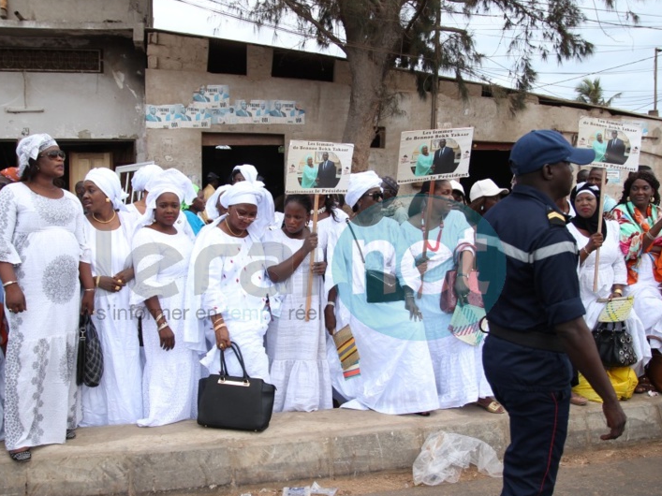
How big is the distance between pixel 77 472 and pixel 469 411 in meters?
2.76

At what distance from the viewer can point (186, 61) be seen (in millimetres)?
13149

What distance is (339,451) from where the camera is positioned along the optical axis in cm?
416

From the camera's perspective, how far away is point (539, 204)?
2654 millimetres

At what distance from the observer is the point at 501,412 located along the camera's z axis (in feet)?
15.6

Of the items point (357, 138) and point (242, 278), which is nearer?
point (242, 278)

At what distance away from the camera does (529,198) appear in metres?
2.68

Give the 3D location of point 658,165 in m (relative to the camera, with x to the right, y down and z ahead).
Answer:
(8.58, -2.16, 17.23)

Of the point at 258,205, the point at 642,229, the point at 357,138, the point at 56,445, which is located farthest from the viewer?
the point at 357,138

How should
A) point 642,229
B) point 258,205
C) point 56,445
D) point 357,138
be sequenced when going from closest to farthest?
1. point 56,445
2. point 258,205
3. point 642,229
4. point 357,138

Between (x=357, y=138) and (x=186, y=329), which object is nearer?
(x=186, y=329)

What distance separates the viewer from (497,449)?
4.50 metres

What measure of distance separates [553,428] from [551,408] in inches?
3.3

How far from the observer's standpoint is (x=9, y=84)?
43.5 feet

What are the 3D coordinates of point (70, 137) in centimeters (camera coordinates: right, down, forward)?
(-559, -238, 1356)

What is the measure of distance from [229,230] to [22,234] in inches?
53.5

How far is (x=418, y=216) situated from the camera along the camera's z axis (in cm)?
509

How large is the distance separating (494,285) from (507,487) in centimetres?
102

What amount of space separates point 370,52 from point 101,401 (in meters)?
9.86

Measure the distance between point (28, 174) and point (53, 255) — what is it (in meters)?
0.50

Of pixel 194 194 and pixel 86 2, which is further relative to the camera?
pixel 86 2

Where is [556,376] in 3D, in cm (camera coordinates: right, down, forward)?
(93, 53, 268)

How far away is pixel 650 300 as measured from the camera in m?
5.52
